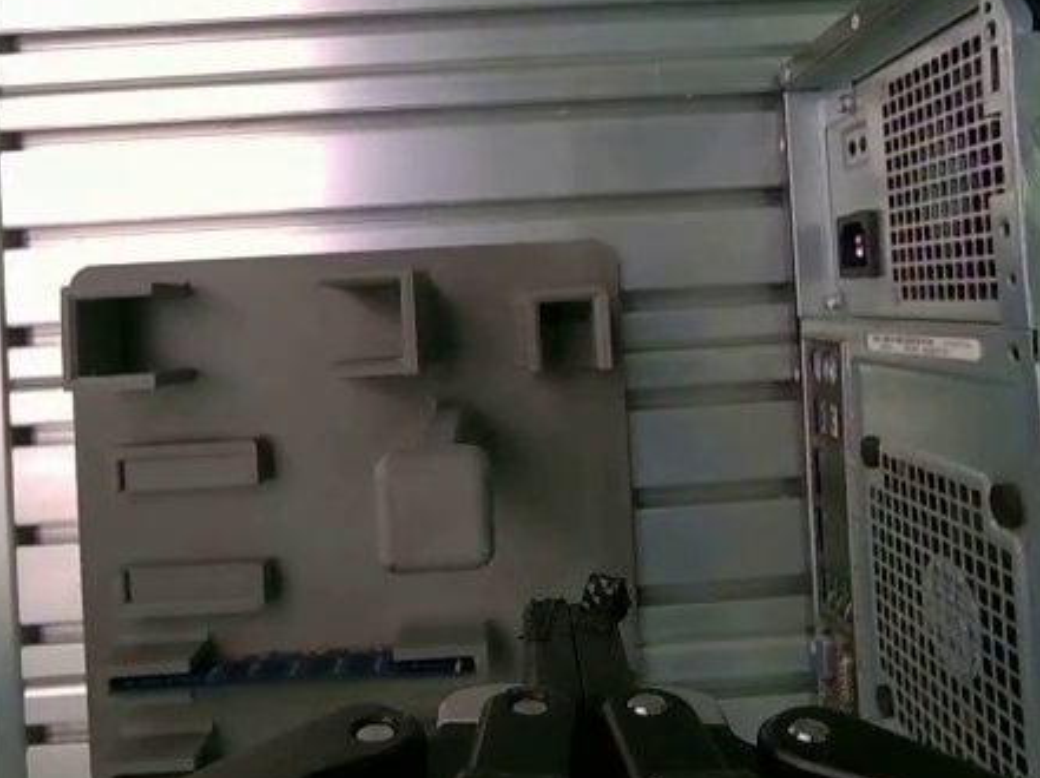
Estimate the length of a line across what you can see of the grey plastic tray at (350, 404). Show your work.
Actual span ≈ 21.8 cm
Edge pixels: (80, 533), (631, 500)
Span in the image = sqrt((631 - 80)^2 + (533 - 500)^2) = 552 px
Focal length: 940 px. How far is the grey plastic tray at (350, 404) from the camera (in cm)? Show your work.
Distance from the camera = focal length * actual span / span in the image = 940 * 21.8 / 552 = 37.1 cm
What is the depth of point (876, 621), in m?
0.31
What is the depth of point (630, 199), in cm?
38.2
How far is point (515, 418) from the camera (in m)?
0.37
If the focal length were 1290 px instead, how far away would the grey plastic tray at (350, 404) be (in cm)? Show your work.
Distance from the camera = focal length * actual span / span in the image = 1290 * 21.8 / 552 = 50.9 cm
